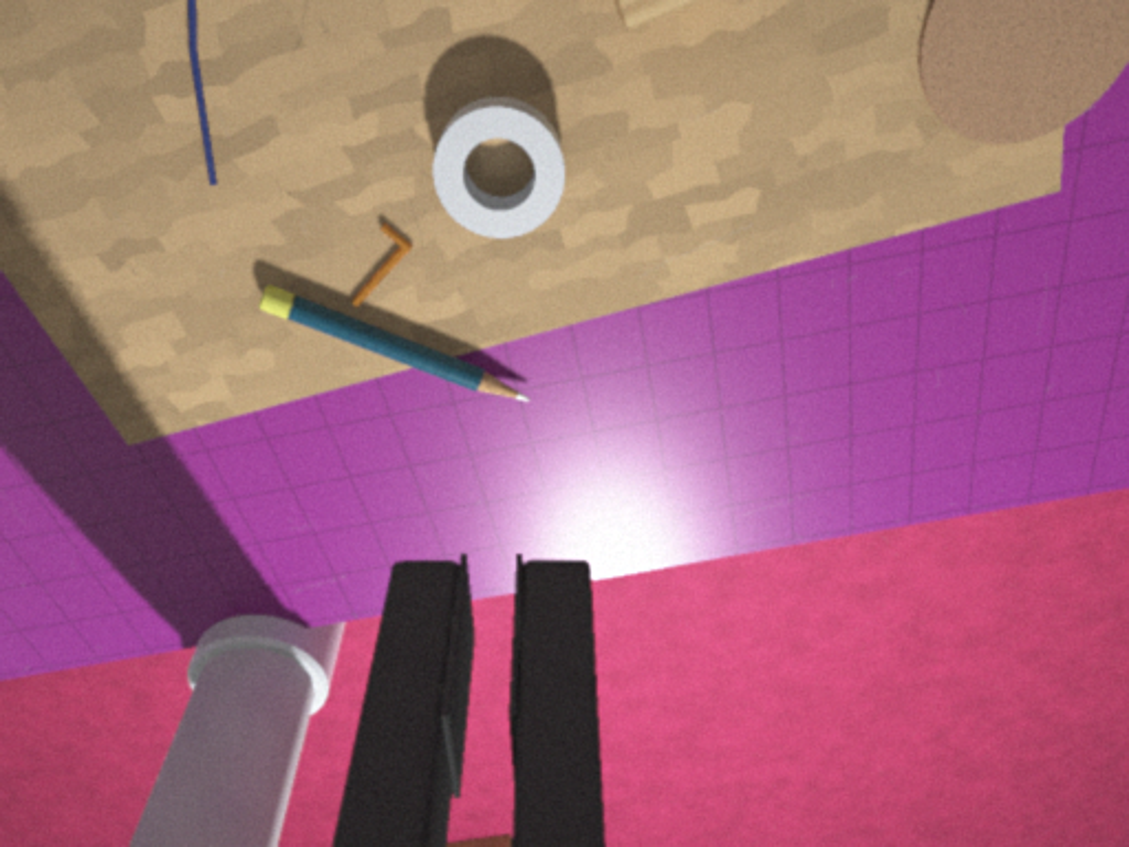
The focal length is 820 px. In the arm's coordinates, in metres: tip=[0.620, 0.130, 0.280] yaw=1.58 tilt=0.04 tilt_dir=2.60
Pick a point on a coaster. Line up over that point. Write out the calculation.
Coaster: at (1019, 62)
Where the gripper would land: (517, 131)
Gap right in the picture ~ 0.217 m
Gap up in the picture ~ 0.022 m
Picture right, in the arm's axes = (cos(yaw), sin(yaw)) = (cos(1.58), sin(1.58)) = (-0.009, 1.000)
Picture up, in the arm's axes = (-sin(yaw), cos(yaw)) = (-1.000, -0.009)
Move = gap right * picture right + gap up * picture up = 0.217 * (-0.009, 1.000) + 0.022 * (-1.000, -0.009) = (-0.024, 0.217) m
Target = tip + move = (0.620, 0.130) + (-0.024, 0.217) = (0.596, 0.347) m
Length of the move = sqrt((-0.024)**2 + 0.217**2) = 0.218 m
Already lined up (within 0.02 m)? 0.218 >= 0.02, so no
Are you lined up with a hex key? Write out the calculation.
Hex key: at (386, 265)
Where the gripper would land: (517, 131)
Gap right in the picture ~ -0.066 m
Gap up in the picture ~ -0.065 m
Picture right, in the arm's axes = (cos(yaw), sin(yaw)) = (cos(1.58), sin(1.58)) = (-0.009, 1.000)
Picture up, in the arm's axes = (-sin(yaw), cos(yaw)) = (-1.000, -0.009)
Move = gap right * picture right + gap up * picture up = -0.066 * (-0.009, 1.000) + (-0.065) * (-1.000, -0.009) = (0.066, -0.065) m
Target = tip + move = (0.620, 0.130) + (0.066, -0.065) = (0.686, 0.065) m
Length of the move = sqrt(0.066**2 + (-0.065)**2) = 0.093 m
Lined up (within 0.02 m)? 0.093 >= 0.02, so no
